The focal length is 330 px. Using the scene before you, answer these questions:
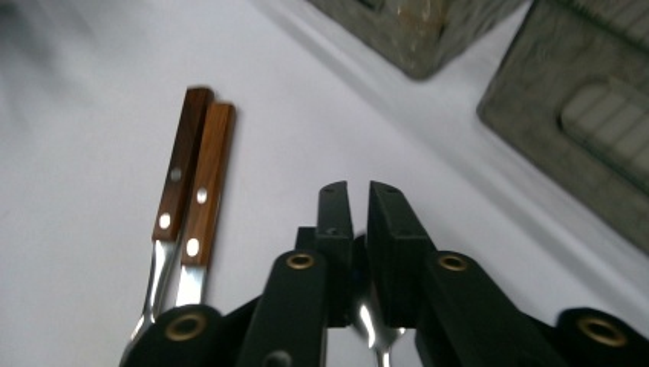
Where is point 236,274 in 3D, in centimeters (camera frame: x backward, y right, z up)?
(-16.4, -4.3, -4.5)

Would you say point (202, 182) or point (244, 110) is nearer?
point (202, 182)

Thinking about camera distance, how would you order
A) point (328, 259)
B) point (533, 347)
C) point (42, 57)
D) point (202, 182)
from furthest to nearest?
point (42, 57)
point (202, 182)
point (328, 259)
point (533, 347)

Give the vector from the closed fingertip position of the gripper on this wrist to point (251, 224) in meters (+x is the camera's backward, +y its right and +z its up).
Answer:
(-0.062, -0.047, -0.015)

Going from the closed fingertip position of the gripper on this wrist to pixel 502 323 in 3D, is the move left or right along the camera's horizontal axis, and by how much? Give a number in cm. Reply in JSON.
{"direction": "right", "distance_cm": 1.9}

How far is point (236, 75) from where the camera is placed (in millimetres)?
216

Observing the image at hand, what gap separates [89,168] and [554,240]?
0.841 feet

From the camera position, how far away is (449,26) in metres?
0.167

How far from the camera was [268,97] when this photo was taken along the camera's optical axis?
0.206m

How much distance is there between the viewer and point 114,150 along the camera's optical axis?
205mm

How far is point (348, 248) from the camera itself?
0.074 meters

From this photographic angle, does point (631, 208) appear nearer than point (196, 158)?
Yes

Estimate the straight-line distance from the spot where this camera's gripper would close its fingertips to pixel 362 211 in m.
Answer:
0.058

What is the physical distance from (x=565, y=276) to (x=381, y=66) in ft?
0.476

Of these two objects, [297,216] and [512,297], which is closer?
[512,297]

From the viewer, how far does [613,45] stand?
105 mm

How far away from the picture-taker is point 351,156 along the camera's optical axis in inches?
7.15

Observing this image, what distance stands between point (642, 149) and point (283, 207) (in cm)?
14.7

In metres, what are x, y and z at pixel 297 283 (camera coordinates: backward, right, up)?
(-0.062, -0.005, -0.019)

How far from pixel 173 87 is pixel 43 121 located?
0.093m

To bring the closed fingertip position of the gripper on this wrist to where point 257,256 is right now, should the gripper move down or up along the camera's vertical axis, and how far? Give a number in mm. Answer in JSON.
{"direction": "down", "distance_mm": 30}

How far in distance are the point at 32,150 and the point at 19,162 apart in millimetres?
11

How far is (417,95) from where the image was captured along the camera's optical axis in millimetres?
192

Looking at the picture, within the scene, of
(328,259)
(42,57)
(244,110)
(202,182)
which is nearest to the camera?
(328,259)

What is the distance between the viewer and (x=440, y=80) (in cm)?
19.5

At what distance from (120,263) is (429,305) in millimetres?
168

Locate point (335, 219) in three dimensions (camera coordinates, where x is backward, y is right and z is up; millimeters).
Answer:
(-81, 3, -9)
